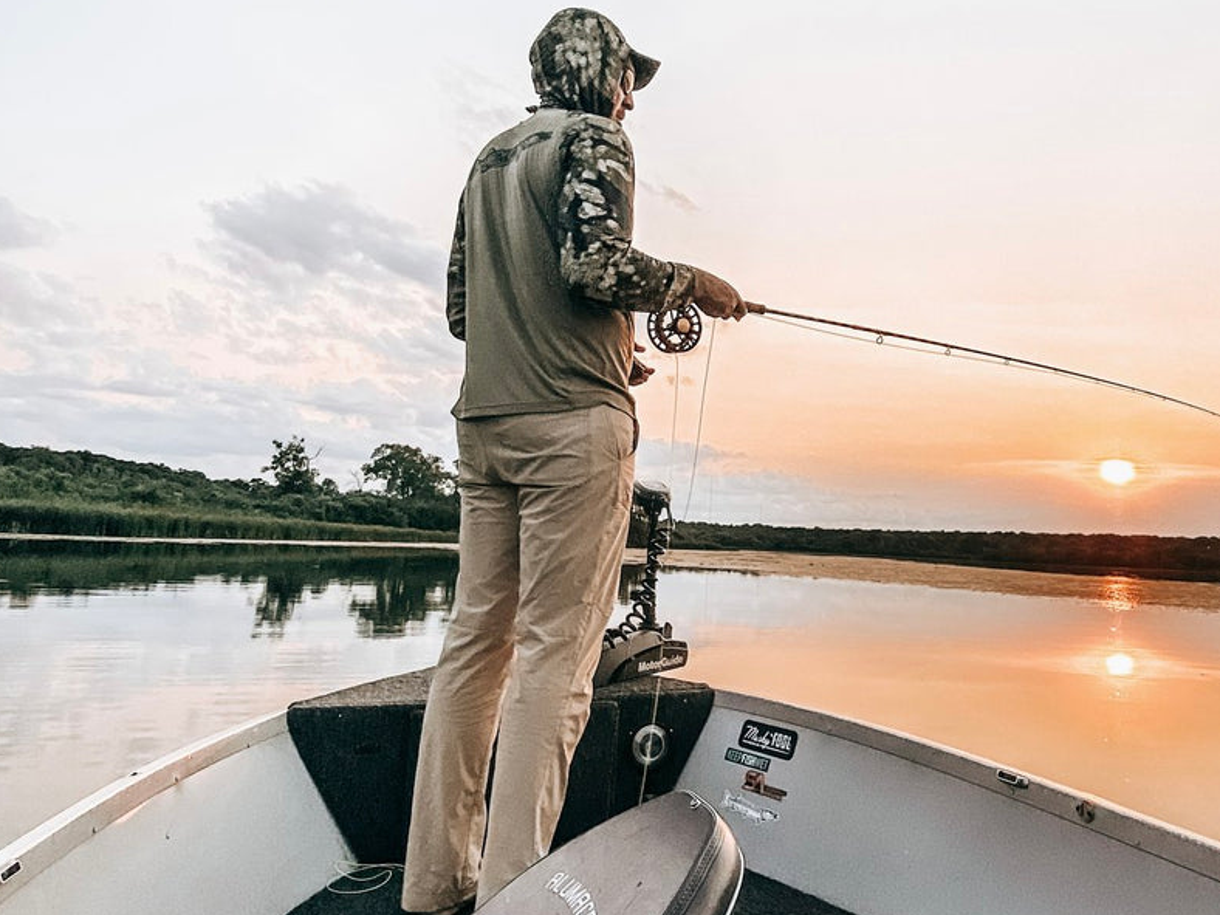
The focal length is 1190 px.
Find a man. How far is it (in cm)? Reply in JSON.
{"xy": [538, 459], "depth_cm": 226.1}
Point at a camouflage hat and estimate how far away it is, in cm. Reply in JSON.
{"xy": [586, 62], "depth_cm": 245.8}
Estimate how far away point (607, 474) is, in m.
2.262
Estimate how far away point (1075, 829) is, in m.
2.321
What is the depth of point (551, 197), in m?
2.296
